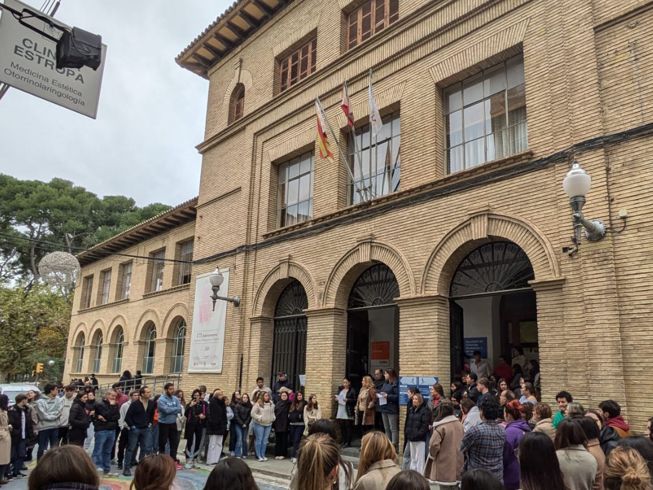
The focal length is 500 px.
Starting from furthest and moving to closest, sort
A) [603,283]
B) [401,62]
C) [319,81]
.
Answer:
[319,81]
[401,62]
[603,283]

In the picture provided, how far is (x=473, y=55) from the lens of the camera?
1087cm

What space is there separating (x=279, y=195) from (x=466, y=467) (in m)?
11.3

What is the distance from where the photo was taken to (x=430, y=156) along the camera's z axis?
1113cm

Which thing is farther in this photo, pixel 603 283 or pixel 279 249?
pixel 279 249

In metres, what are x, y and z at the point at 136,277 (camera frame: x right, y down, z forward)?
(-8.52, 1.62, 24.11)

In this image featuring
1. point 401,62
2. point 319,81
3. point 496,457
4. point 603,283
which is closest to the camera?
point 496,457

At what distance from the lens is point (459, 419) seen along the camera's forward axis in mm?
6419

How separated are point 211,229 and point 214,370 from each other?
481 centimetres

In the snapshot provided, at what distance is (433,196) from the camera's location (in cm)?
1066

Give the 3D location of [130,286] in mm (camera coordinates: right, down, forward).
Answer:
(-9039, 2084, 24761)

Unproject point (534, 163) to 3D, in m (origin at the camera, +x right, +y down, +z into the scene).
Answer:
(3.89, -1.48, 9.11)

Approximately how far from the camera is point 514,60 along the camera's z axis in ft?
34.5

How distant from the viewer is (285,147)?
15312 millimetres

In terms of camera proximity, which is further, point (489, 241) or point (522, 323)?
point (522, 323)

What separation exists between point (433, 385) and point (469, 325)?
4651 mm

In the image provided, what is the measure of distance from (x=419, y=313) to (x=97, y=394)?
60.3 ft

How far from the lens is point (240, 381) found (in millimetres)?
14331

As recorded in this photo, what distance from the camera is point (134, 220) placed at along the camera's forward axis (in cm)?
4275

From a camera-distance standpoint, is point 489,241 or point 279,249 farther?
point 279,249

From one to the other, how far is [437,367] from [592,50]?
651 centimetres

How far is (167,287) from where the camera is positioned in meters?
21.7

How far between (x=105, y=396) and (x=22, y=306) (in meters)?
21.9
